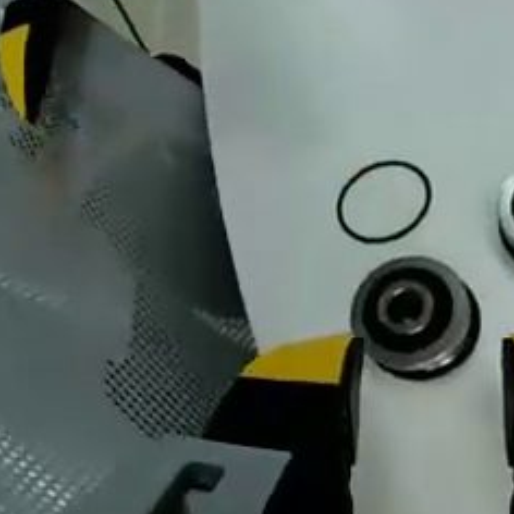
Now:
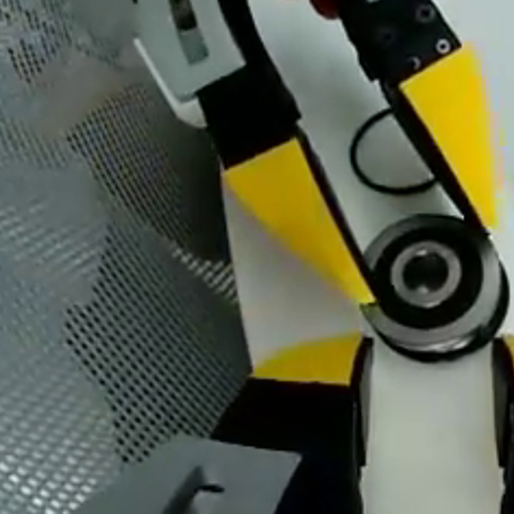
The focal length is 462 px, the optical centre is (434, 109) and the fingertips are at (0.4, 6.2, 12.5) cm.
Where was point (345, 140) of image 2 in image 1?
[332, 199]
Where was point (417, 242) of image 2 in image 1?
[396, 282]
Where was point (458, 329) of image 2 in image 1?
[438, 349]
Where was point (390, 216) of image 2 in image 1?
[373, 262]
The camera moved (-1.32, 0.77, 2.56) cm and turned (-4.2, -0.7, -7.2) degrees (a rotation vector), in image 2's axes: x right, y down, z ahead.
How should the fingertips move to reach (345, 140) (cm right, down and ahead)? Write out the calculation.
Same point in image 1: (332, 199)
Lens distortion: too large to triangulate
Estimated depth ≈ 18.6 cm
Right of the camera = (x - centre x) * depth / focal length = (345 - 434) * 18.6 / 462 = -3.6 cm
Down from the camera = (y - centre y) * depth / focal length = (140 - 109) * 18.6 / 462 = 1.2 cm
From the fingertips = (right, down, depth) - fingertips = (-3.6, 1.2, 18.6) - (0.4, 6.2, 12.5) = (-4.0, -5.0, 6.1) cm
If I closed now, would that point be between the fingertips? no
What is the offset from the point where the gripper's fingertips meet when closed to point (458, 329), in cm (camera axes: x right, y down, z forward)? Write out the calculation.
Same point in image 1: (438, 349)
Lens distortion: too large to triangulate
Estimated depth ≈ 11.3 cm
Right of the camera ≈ 0.6 cm
Down from the camera ≈ 5.8 cm
From the fingertips = (right, down, depth) - fingertips = (0.6, 5.8, 11.3) - (0.4, 6.2, 12.5) = (0.2, -0.4, -1.2) cm
If I closed now, would that point be between the fingertips? yes
